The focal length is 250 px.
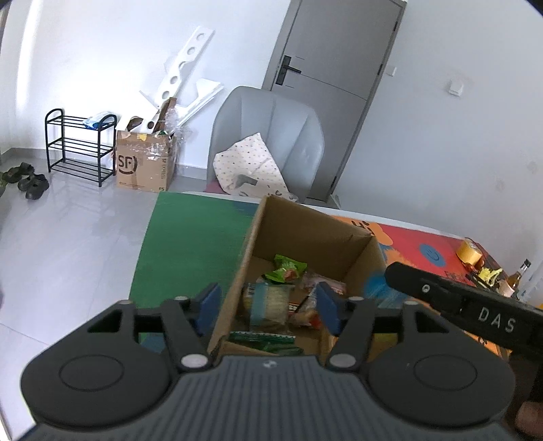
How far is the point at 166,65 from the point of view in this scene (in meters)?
1.38

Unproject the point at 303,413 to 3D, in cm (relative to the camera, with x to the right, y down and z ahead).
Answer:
(0.7, 3.9, 4.2)

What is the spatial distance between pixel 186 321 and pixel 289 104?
1.11m

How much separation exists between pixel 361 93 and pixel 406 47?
1.887 feet

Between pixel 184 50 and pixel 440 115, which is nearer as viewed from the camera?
pixel 440 115

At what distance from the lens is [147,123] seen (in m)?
1.46

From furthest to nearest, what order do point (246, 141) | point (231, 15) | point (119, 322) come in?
point (231, 15)
point (246, 141)
point (119, 322)

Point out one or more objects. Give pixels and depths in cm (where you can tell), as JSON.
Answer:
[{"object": "blue band", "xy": [270, 302]}, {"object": "yellow tape roll", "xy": [470, 251], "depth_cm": 57.4}, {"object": "open cardboard box", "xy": [305, 231], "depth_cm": 32.9}, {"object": "carton", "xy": [143, 163], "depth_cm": 151.8}, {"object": "green mat", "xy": [190, 244], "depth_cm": 35.5}, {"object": "grey chair", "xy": [272, 136], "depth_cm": 105.0}]

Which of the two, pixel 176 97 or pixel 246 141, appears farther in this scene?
pixel 176 97

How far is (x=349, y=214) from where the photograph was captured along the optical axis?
1.945 ft

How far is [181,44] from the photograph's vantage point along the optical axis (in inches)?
52.51

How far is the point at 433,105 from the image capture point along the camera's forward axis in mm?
1166

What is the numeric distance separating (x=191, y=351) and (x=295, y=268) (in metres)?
0.27

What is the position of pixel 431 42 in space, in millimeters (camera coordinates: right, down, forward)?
(1096, -1253, 1090)

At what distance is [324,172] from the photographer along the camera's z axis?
2.17 meters

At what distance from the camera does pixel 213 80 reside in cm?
154.6

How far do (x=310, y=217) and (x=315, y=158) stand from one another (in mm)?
779

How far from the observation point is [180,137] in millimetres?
1535
